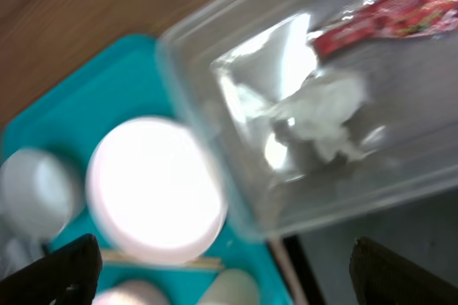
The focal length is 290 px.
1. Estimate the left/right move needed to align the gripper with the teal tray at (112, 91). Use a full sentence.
The side-to-side move that centers the gripper on the teal tray at (112, 91) is 14.3 cm to the left.
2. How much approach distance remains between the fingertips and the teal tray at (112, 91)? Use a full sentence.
The axial distance from the jaws to the teal tray at (112, 91) is 28.3 cm.
